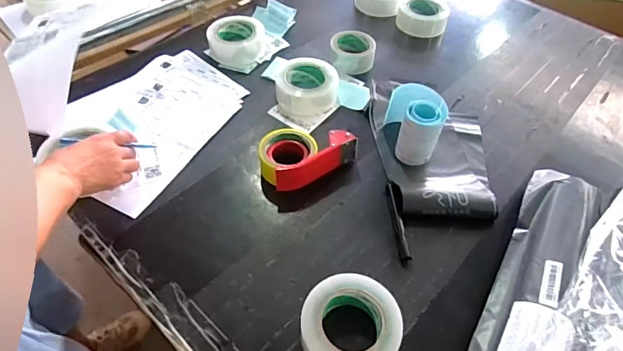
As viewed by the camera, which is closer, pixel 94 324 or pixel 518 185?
pixel 518 185

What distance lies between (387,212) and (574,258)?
0.881 feet

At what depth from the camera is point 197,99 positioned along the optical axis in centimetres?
83.6

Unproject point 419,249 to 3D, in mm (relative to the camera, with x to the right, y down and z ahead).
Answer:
(171, 116, 646)

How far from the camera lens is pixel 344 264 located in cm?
60.6

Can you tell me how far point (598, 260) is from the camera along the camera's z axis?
51.3cm

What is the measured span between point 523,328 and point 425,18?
0.790 metres

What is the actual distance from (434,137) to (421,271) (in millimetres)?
236

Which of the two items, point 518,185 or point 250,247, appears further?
point 518,185

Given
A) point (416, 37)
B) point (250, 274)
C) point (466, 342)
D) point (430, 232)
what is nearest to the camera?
point (466, 342)

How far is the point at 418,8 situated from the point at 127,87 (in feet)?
2.401

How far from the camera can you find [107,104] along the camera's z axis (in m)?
0.804

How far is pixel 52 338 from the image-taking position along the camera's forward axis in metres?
0.578

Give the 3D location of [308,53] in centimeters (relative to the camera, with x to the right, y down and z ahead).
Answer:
(-0.7, -29.5, 98.0)

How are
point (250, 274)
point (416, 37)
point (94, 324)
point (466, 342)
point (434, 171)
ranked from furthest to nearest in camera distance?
1. point (94, 324)
2. point (416, 37)
3. point (434, 171)
4. point (250, 274)
5. point (466, 342)

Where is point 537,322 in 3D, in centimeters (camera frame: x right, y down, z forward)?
(27.5, 17.8, 49.2)

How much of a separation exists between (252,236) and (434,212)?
0.948ft

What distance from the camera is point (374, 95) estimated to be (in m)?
0.823

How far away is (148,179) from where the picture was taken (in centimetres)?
70.2

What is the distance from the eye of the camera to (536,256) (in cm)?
57.2

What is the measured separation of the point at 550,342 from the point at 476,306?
100 millimetres

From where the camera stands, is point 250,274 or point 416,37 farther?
point 416,37

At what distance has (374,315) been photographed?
0.548 m
